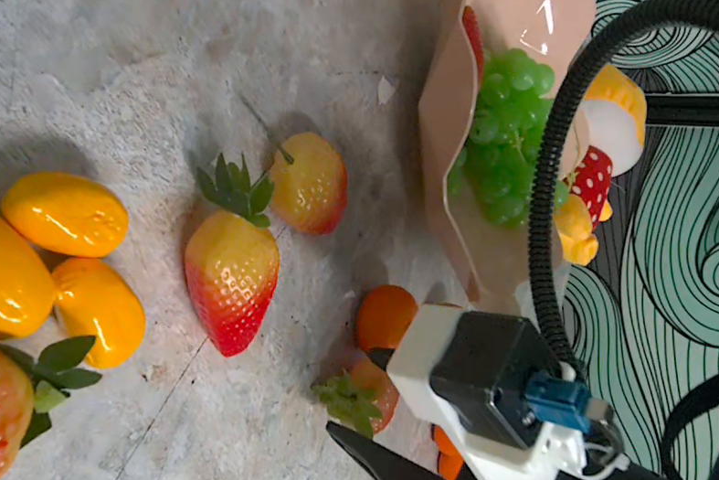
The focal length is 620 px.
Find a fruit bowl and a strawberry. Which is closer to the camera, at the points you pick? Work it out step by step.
Fruit bowl: at (533, 10), depth ~ 43.9 cm
Strawberry: at (229, 253), depth ~ 22.8 cm
Depths: 22.8 < 43.9
Closer to the camera: strawberry
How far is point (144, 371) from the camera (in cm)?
23.6
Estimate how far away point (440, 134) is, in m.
0.319
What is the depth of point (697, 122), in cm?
85.9
